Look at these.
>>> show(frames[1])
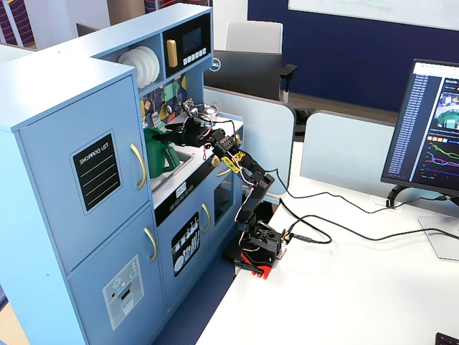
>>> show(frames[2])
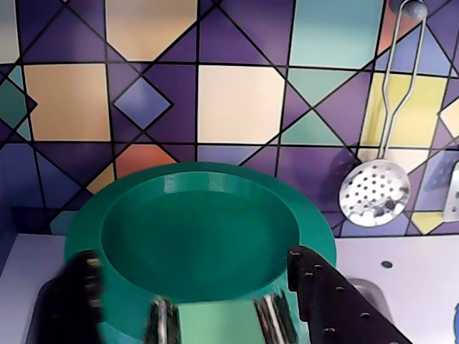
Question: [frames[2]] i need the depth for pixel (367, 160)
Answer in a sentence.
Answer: It's about 372 mm away.

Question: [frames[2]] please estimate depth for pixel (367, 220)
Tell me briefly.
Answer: 365 mm or so.

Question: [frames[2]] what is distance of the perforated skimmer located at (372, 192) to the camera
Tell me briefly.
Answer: Depth: 358 mm.

